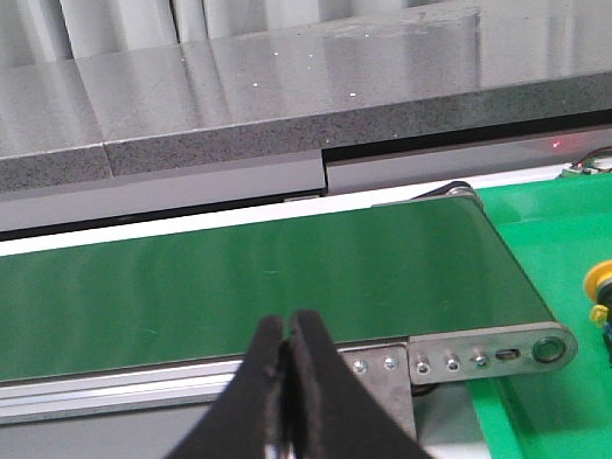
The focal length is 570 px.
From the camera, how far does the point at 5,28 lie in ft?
3.65

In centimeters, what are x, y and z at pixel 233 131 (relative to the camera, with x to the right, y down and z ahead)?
(-7.4, -10.0, 57.7)

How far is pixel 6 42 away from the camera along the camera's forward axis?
112.6cm

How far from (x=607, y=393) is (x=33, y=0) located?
1.13m

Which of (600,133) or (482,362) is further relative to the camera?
(600,133)

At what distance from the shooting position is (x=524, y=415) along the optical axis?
333 millimetres

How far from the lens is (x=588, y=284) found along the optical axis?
392 millimetres

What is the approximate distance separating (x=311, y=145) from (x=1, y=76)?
29.01 inches

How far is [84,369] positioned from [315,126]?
0.35 metres

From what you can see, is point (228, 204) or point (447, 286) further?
point (228, 204)

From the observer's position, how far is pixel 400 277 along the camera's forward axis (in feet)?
1.14

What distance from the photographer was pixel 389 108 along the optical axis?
0.57 m

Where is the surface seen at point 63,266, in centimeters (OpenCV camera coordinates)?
(-17.6, 2.7, 41.4)

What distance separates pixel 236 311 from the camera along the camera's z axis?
0.34m

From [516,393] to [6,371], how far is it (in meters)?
0.29

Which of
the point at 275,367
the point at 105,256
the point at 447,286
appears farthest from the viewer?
the point at 105,256

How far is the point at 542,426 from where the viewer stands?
0.32 m

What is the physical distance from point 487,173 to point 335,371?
1.887 ft

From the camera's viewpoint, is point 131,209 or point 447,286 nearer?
point 447,286

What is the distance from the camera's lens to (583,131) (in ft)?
1.99

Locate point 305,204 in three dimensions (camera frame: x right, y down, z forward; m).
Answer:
(-0.001, -0.026, 0.615)

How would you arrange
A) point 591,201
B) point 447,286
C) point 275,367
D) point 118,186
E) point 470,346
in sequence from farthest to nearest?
point 118,186 > point 591,201 > point 447,286 > point 470,346 > point 275,367

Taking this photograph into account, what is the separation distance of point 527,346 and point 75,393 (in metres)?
0.23
